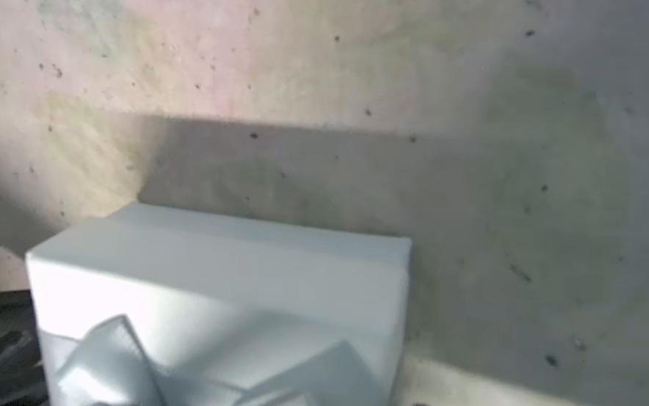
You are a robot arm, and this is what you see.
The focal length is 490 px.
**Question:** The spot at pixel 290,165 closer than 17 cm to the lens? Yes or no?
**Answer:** Yes.

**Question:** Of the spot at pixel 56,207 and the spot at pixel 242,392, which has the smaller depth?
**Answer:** The spot at pixel 242,392.

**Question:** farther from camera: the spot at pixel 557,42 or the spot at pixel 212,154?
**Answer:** The spot at pixel 212,154.

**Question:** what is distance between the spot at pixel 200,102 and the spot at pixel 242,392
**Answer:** 6.0 cm.

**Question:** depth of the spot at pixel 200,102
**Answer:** 11.3 cm.

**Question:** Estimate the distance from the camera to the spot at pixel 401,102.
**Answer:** 10.1 cm.

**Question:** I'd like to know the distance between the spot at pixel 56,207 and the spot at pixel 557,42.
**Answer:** 13.0 cm.

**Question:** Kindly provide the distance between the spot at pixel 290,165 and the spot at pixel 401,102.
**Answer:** 2.8 cm.

